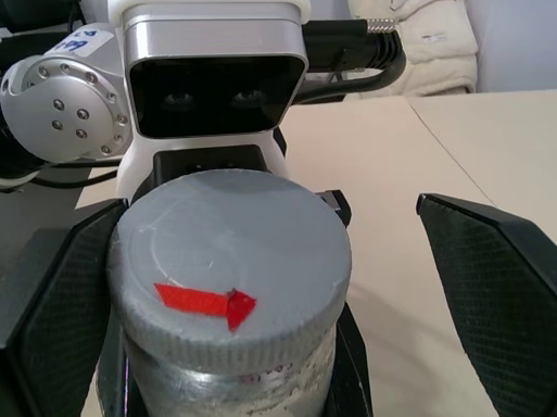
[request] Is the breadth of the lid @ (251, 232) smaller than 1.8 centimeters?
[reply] no
